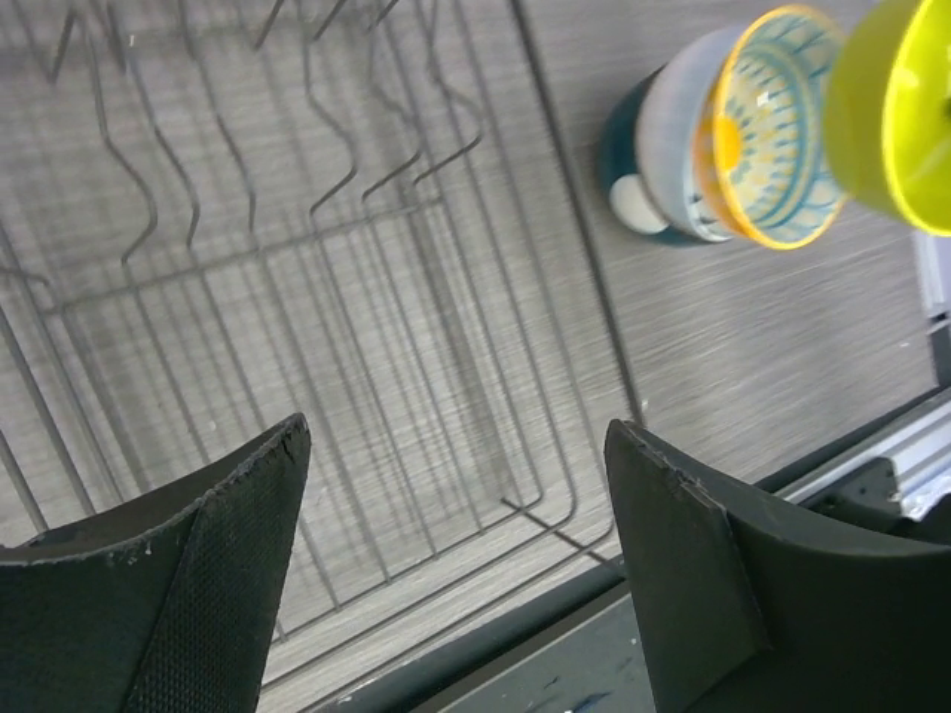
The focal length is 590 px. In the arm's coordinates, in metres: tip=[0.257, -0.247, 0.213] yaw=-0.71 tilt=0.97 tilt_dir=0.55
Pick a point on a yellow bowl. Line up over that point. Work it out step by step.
Yellow bowl: at (886, 118)
Spot straight below the gripper: (324, 402)
Offset right in the image ~ 0.187 m
Offset up in the image ~ 0.118 m
Image right, in the arm's axes = (cos(yaw), sin(yaw)) = (cos(-0.71), sin(-0.71)) = (0.758, -0.652)
Image up, in the arm's axes = (-sin(yaw), cos(yaw)) = (0.652, 0.758)
Move = offset right * image right + offset up * image up = 0.187 * (0.758, -0.652) + 0.118 * (0.652, 0.758) = (0.219, -0.032) m
New position = tip + move = (0.257, -0.247) + (0.219, -0.032) = (0.476, -0.279) m
Distance to move = sqrt(0.219**2 + (-0.032)**2) = 0.221 m
Lined up before moving (within 0.02 m)? 0.221 >= 0.02, so no
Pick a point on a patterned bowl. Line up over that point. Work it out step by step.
Patterned bowl: at (783, 196)
Spot straight below the gripper: (324, 402)
Offset right in the image ~ 0.256 m
Offset up in the image ~ 0.124 m
Image right, in the arm's axes = (cos(yaw), sin(yaw)) = (cos(-0.71), sin(-0.71)) = (0.758, -0.652)
Image up, in the arm's axes = (-sin(yaw), cos(yaw)) = (0.652, 0.758)
Move = offset right * image right + offset up * image up = 0.256 * (0.758, -0.652) + 0.124 * (0.652, 0.758) = (0.275, -0.073) m
New position = tip + move = (0.257, -0.247) + (0.275, -0.073) = (0.532, -0.320) m
Distance to move = sqrt(0.275**2 + (-0.073)**2) = 0.285 m
Lined up before moving (within 0.02 m)? 0.285 >= 0.02, so no
